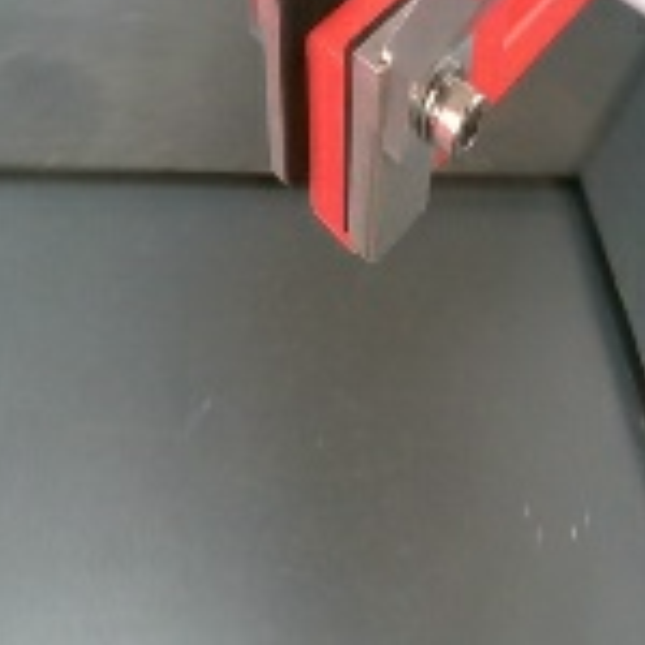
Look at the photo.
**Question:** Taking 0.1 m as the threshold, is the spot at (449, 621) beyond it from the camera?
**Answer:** yes

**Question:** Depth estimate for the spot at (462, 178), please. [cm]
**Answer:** about 32.0 cm

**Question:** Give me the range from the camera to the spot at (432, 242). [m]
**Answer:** about 0.302 m

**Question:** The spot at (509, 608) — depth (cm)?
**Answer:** about 22.8 cm

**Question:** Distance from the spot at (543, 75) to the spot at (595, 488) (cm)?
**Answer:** about 14.4 cm

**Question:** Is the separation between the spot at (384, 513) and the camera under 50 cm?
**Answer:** yes

